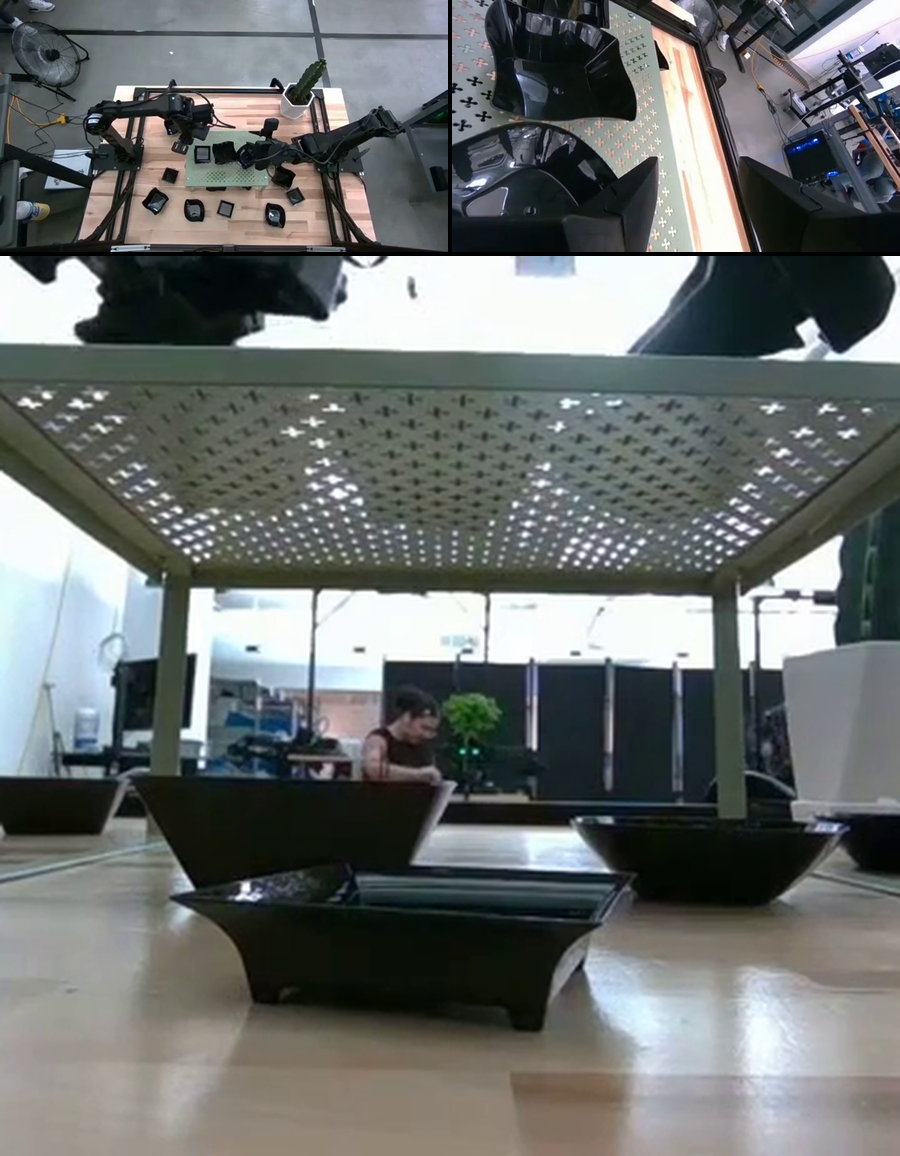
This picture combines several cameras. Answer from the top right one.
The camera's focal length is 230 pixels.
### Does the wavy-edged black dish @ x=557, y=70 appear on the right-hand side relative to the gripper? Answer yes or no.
No

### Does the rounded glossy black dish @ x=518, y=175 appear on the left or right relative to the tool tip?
left

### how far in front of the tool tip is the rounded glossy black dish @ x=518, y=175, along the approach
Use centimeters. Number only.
1.2

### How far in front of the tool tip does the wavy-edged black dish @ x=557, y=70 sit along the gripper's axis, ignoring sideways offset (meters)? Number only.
0.085

